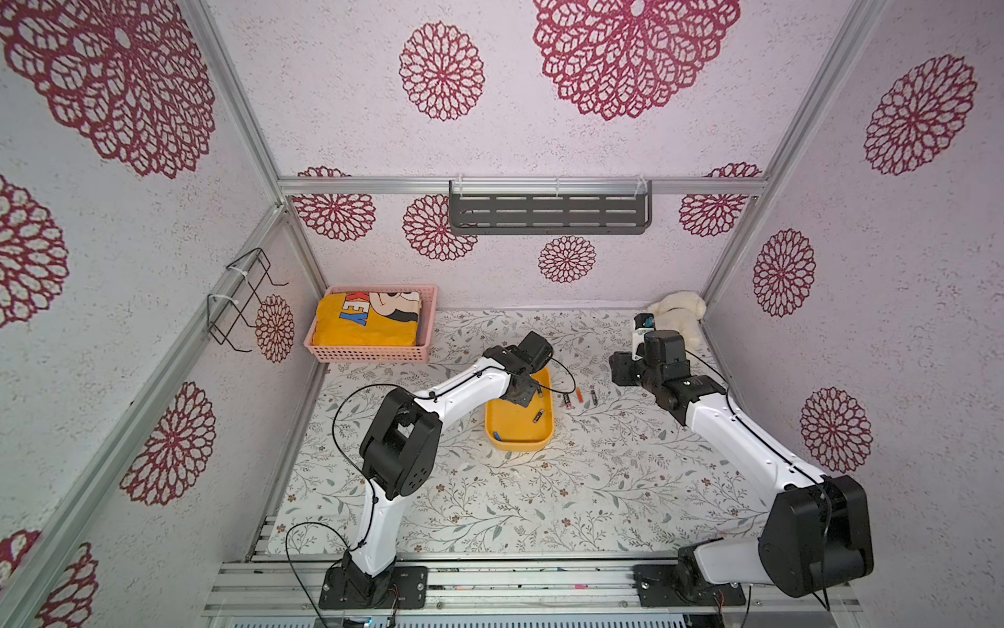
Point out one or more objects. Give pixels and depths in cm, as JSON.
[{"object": "pink plastic basket", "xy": [351, 323], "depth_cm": 109.2}, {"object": "yellow folded cartoon shirt", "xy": [391, 318], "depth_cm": 112.8}]
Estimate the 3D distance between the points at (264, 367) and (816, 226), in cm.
129.4
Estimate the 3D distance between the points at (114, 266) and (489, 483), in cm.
76.0
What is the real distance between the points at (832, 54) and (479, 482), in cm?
112.5
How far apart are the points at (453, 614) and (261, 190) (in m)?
1.01
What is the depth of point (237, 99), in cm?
78.9
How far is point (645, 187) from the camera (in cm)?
93.7
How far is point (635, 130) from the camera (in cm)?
87.4
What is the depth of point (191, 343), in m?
0.67
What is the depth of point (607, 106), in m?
0.83
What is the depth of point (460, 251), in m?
1.13
